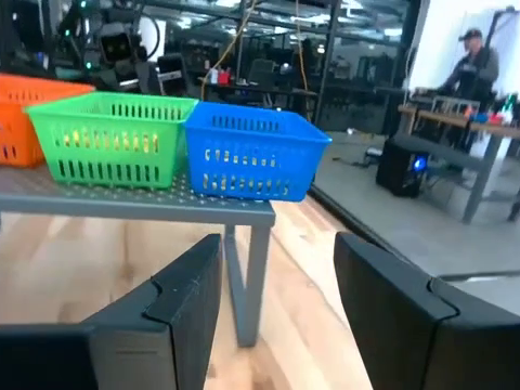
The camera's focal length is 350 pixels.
**Question:** If the end effector travels 0.4 meters straight along where it's pointed, does it stop short of the blue basket near (252, 157)?
1: Yes 2: No
**Answer:** 2

**Question:** Which way must you shift to be aligned with the blue basket near (252, 157): left or right?
1: left 2: right
**Answer:** 1

